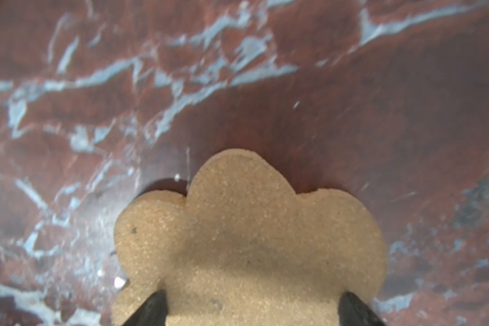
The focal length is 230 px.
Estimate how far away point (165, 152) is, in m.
0.085
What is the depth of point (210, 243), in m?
0.089
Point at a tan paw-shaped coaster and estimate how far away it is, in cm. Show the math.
Location: (254, 255)
Edges: (120, 261), (386, 261)
Size in pixels = 386 − 120 = 266 px
Actual size ≈ 10.5 cm
Depth = focal length × actual size / size in pixels = 230 × 10.5 / 266 = 9.1 cm
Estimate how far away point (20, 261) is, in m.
0.100
